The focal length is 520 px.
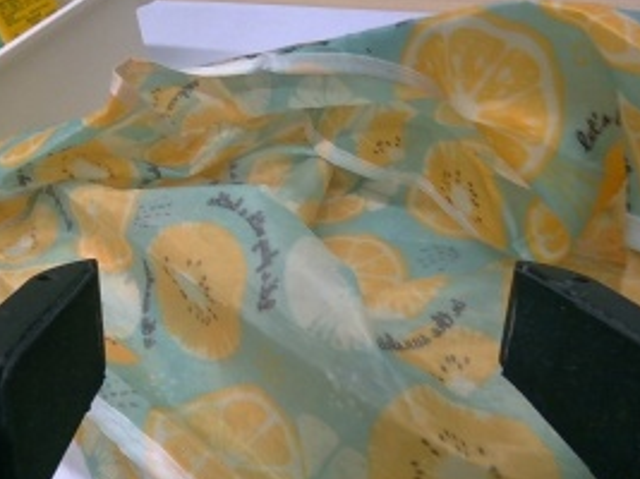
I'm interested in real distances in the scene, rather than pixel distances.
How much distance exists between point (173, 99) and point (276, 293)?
0.443 feet

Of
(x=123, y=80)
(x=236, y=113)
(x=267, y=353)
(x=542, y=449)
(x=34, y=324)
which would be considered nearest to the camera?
(x=34, y=324)

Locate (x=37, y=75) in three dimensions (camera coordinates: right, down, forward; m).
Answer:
(-0.145, -0.085, 0.253)

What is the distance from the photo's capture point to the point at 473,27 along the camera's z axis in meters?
0.15

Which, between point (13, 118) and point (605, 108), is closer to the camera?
point (605, 108)

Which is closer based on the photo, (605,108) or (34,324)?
(34,324)

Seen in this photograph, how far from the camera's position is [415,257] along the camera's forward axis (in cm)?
21.6

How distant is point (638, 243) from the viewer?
138 millimetres

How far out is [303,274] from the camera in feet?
0.51

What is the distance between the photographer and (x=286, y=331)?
0.15 metres

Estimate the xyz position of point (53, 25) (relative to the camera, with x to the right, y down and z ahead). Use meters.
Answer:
(-0.136, -0.110, 0.253)

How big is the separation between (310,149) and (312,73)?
0.154ft

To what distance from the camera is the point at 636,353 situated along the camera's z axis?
2.90 inches

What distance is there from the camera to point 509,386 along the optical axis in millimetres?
146

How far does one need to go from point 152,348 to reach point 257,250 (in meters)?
0.05

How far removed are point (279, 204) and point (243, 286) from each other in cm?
3.3

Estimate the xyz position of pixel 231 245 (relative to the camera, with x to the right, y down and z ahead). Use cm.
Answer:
(-2.8, 0.2, 16.4)

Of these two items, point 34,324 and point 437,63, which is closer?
point 34,324

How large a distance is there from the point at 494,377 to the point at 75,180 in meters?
0.19

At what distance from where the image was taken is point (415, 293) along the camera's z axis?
0.549ft

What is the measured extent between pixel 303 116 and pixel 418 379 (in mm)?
135

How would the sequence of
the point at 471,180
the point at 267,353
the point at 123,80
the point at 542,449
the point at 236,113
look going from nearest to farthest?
the point at 542,449
the point at 267,353
the point at 471,180
the point at 123,80
the point at 236,113

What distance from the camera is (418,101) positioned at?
18.8cm
